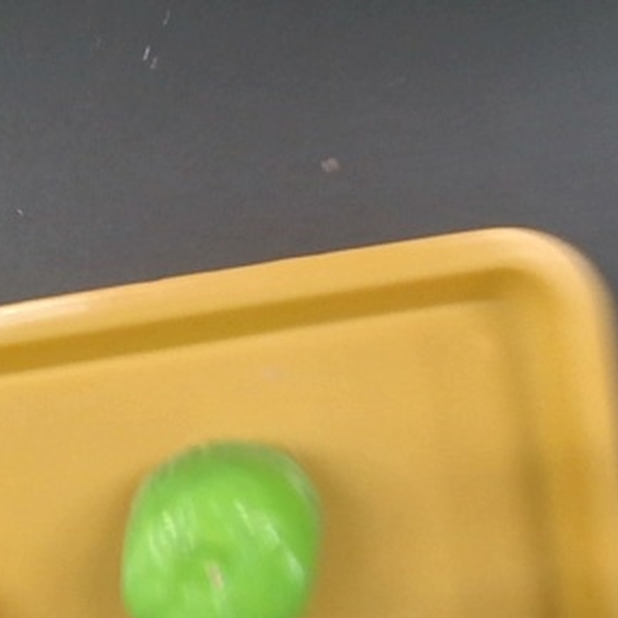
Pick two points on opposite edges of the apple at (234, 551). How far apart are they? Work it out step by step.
Physical size ≈ 6.1 cm
Edges: (125, 539), (317, 561)
Size in the image = √((317 − 125)² + (561 − 539)²) = 193 px
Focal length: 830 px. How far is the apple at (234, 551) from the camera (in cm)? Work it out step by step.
Distance from the camera = focal length × physical size / size in the image = 830 × 6.1 / 193 = 26.2 cm
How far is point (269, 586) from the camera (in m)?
0.253
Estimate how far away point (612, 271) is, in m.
0.332
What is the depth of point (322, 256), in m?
0.309
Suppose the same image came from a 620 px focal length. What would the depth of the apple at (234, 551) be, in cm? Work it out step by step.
Distance from the camera = focal length × physical size / size in the image = 620 × 6.1 / 193 = 19.6 cm
